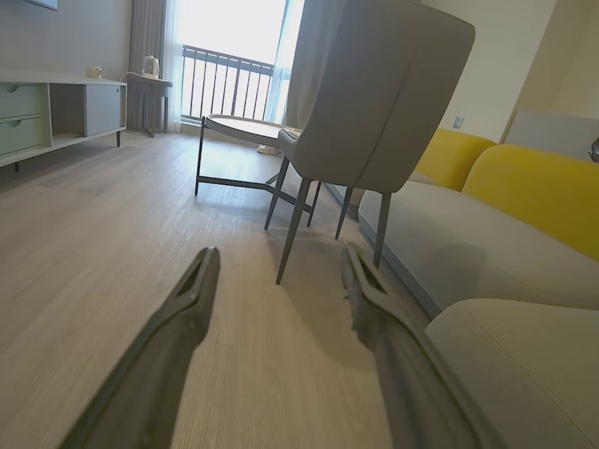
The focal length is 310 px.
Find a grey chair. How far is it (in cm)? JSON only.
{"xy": [372, 106], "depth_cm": 89.9}
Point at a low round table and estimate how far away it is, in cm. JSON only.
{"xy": [240, 128], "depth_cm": 155.5}
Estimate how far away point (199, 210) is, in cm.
166.7
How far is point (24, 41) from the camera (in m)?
1.821
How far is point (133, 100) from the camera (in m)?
3.204
